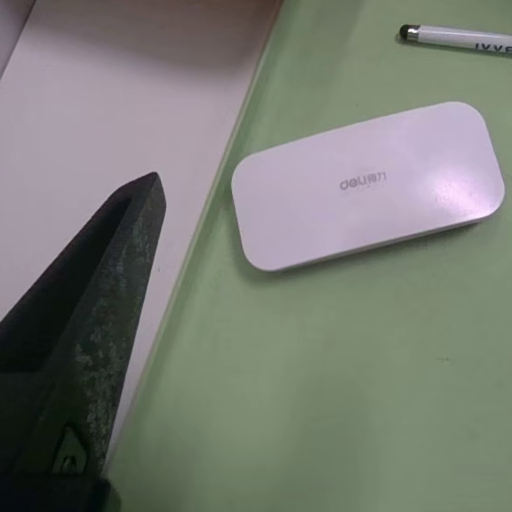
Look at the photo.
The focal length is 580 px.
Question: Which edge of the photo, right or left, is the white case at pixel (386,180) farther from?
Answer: Left

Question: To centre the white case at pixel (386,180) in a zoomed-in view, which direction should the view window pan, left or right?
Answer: Right

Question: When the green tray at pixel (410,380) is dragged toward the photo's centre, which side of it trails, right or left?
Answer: Right

